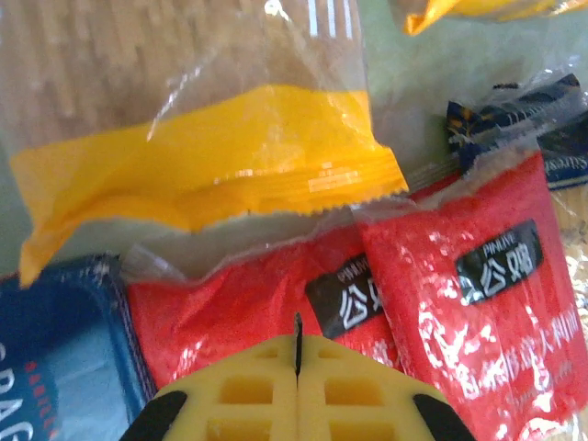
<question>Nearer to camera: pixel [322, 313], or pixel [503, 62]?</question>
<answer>pixel [322, 313]</answer>
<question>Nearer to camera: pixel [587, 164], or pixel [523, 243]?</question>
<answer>pixel [523, 243]</answer>
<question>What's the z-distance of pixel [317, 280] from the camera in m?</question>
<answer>roughly 0.136 meters</answer>
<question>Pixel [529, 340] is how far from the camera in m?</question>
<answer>roughly 0.136 meters</answer>
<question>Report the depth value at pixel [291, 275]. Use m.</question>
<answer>roughly 0.135 meters</answer>
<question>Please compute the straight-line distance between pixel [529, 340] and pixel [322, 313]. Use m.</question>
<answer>roughly 0.080 meters</answer>
